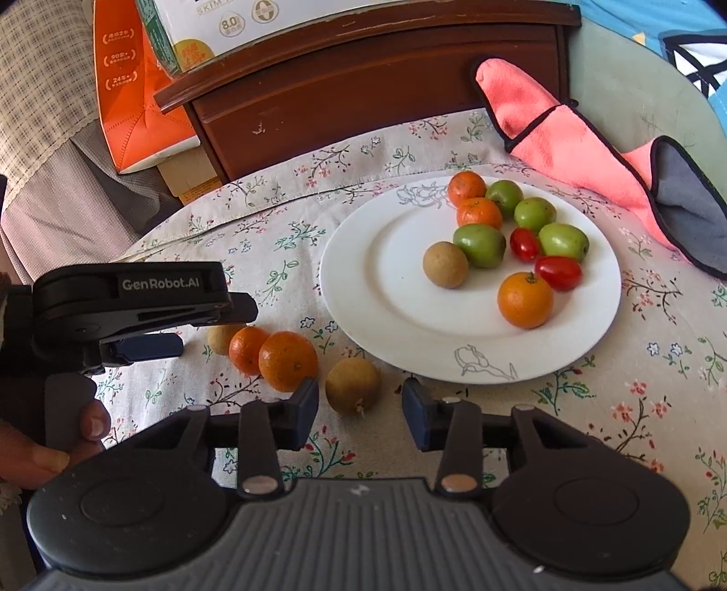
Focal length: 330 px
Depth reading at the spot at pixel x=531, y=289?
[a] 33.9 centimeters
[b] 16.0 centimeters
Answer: b
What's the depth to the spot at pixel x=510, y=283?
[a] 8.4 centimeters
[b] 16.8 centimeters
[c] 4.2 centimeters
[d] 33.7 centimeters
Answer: b
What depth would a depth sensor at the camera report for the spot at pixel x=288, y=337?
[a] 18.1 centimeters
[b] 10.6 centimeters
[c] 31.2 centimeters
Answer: a
